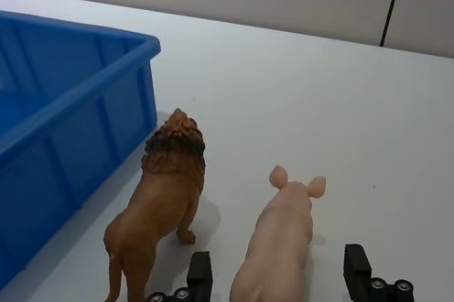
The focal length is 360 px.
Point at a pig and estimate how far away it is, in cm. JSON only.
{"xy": [267, 290], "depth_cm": 15.3}
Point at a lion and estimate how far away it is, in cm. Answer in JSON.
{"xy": [162, 206], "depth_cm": 17.3}
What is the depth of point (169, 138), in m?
0.187
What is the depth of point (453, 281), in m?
0.206
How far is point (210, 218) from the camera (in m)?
0.235
